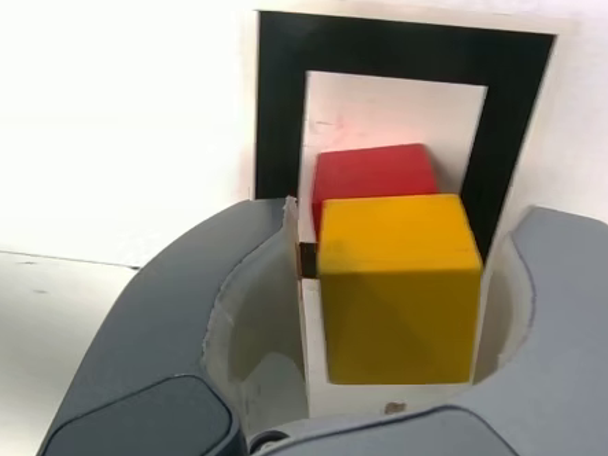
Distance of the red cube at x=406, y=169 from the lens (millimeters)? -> ~181 mm
